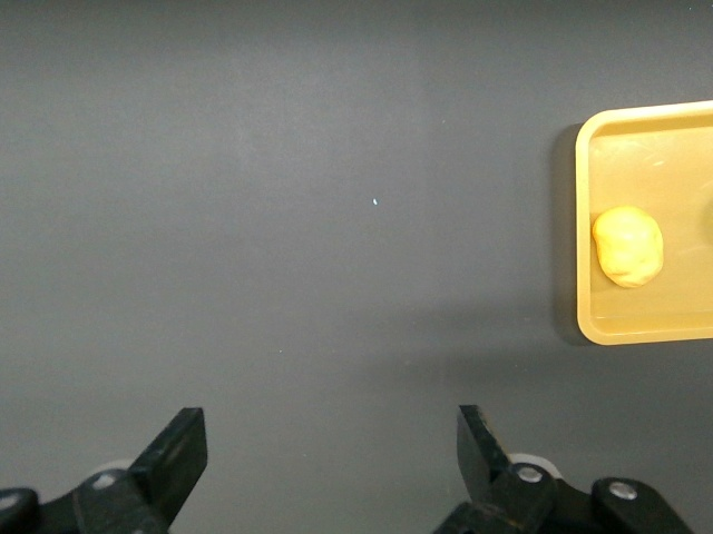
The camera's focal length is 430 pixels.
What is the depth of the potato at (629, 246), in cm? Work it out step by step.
Actual size ≈ 9.0 cm
Opposite edges: (619, 206), (639, 286)
Size in pixels = √((639 - 619)² + (286 - 206)²) = 82 px
Depth = focal length · actual size / size in pixels = 430 · 9.0 / 82 = 47.2 cm
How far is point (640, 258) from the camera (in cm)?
45.9
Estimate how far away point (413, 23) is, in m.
0.481
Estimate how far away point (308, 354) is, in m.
0.542
